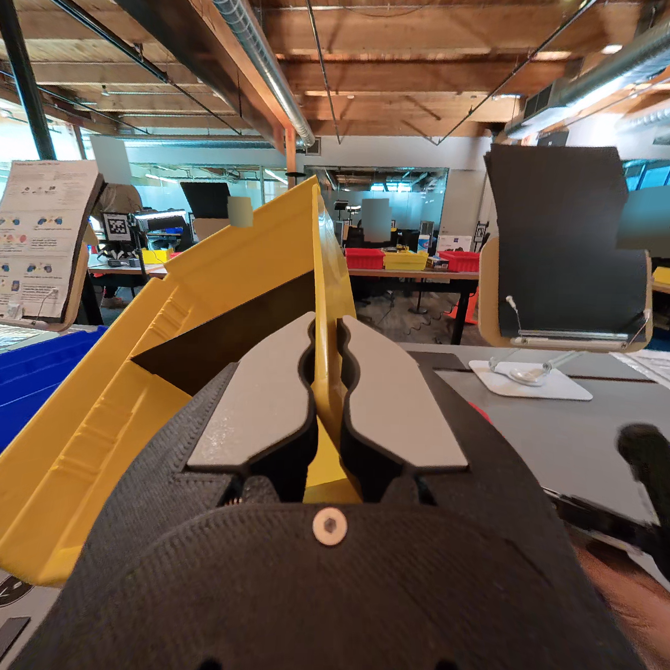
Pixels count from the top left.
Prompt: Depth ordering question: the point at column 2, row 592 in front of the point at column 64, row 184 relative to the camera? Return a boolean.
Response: true

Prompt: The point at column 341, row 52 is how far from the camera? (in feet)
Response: 11.5 ft

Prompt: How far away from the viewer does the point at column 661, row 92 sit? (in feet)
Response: 15.7 ft

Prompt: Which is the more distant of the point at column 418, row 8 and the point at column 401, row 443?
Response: the point at column 418, row 8

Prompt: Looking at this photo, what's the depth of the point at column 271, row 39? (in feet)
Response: 11.5 ft

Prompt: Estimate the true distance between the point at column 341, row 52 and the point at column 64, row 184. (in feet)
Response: 14.0 ft

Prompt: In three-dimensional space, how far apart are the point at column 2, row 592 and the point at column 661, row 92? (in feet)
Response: 28.2 ft

